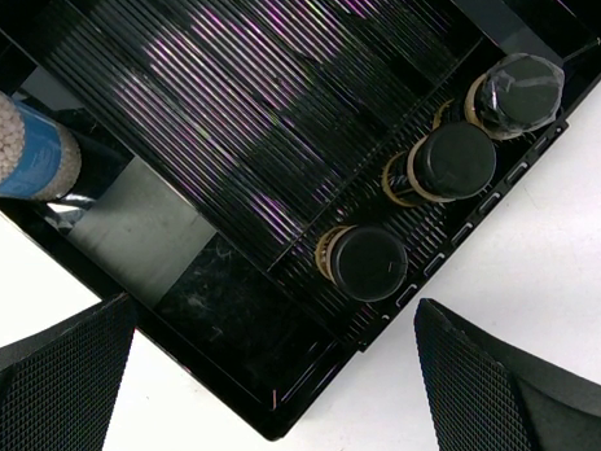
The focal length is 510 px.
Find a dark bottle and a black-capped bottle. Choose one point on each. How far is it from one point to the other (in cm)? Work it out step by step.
Dark bottle: at (510, 100), depth: about 26.4 cm
Black-capped bottle: at (451, 165), depth: about 26.5 cm
Offset in the image plane: about 4.6 cm
Depth offset = 26.5 - 26.4 = 0.1 cm
Straight-line distance = sqrt(offset in the image plane^2 + depth offset^2) = sqrt(4.6^2 + 0.1^2) = 4.6 cm
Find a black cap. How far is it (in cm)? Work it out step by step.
Location: (367, 258)
Edge pixels: (330, 264), (407, 264)
Span in pixels = 407 - 330 = 77 px
True span: about 4.1 cm
Distance = focal length * true span / span in pixels = 510 * 4.1 / 77 = 27.2 cm
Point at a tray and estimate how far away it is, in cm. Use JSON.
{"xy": [240, 77], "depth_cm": 36.0}
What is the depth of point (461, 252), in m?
0.378
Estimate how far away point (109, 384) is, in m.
0.131
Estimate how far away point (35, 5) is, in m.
0.338
